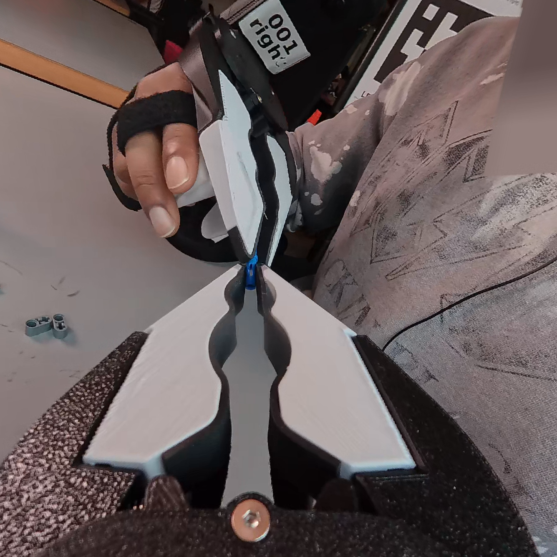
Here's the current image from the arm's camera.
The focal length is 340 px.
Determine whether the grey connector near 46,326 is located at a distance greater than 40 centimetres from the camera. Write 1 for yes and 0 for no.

0

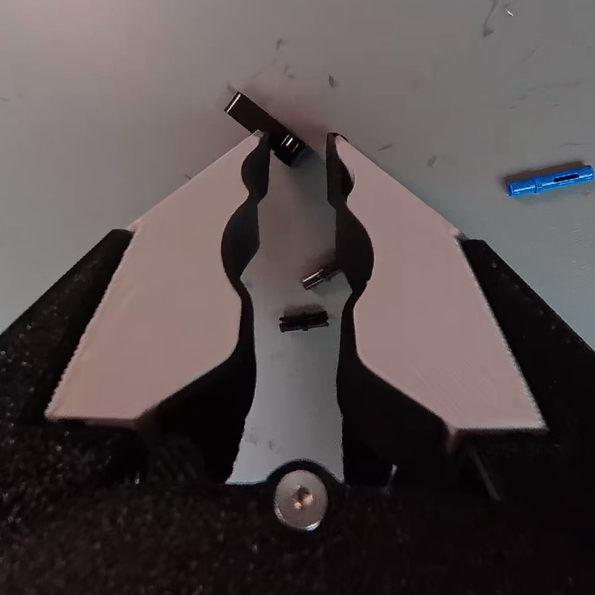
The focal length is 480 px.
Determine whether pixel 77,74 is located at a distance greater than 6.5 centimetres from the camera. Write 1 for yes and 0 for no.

1

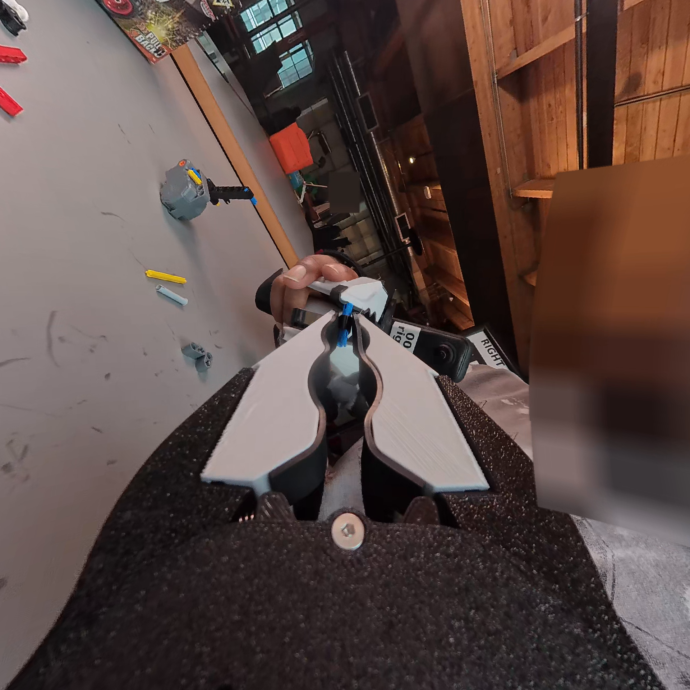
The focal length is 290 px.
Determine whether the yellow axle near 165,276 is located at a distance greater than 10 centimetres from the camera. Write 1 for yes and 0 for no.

1

